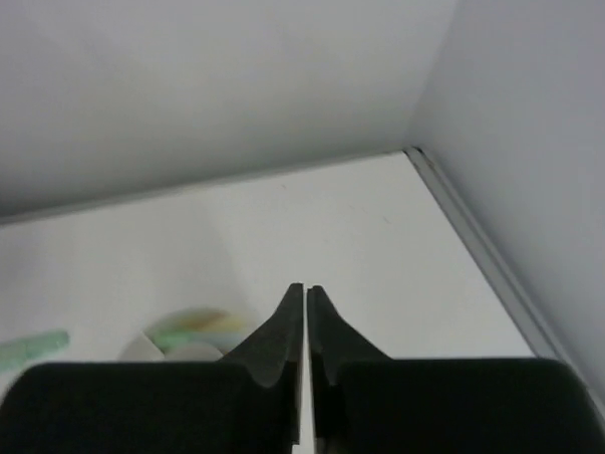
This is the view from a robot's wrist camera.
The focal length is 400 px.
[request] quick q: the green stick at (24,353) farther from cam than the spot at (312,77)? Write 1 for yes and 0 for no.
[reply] 0
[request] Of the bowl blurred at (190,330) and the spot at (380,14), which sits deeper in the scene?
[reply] the spot at (380,14)
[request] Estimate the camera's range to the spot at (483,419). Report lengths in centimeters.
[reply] 3.0 cm
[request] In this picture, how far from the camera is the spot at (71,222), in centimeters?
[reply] 51.3 cm
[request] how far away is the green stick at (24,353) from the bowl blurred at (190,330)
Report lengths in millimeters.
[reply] 194 mm
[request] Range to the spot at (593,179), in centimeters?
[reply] 44.6 cm
